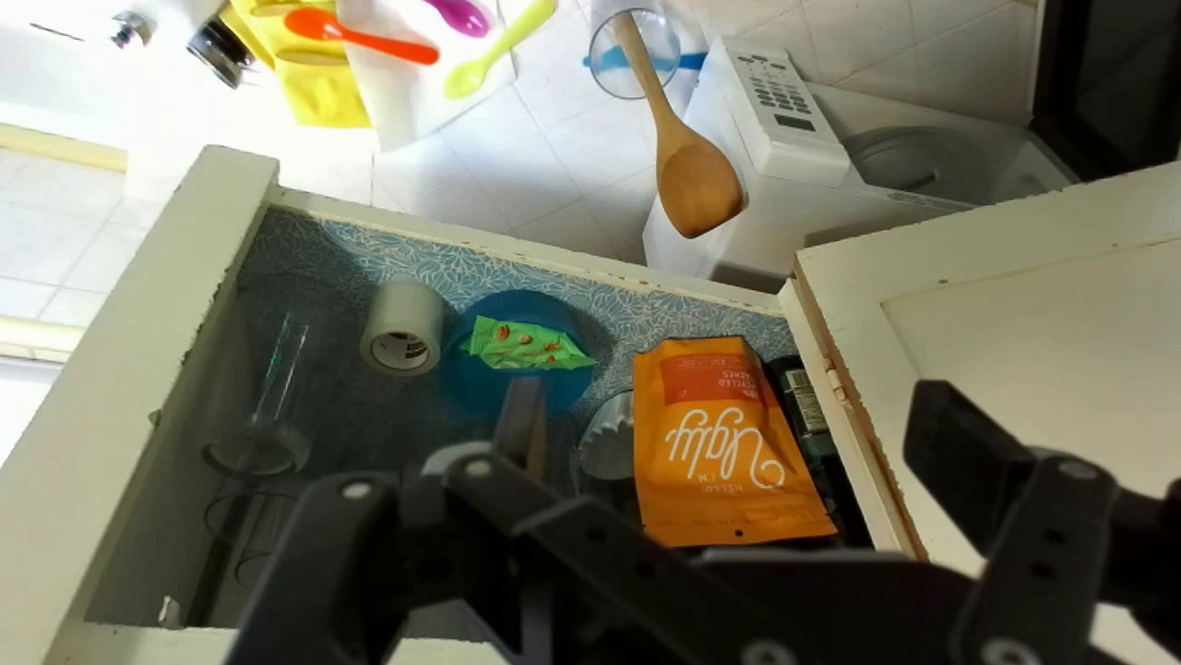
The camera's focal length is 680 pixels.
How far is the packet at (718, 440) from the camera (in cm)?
54.7
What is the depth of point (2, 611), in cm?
23.6
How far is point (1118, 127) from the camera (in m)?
0.797
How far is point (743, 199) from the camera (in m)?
0.591
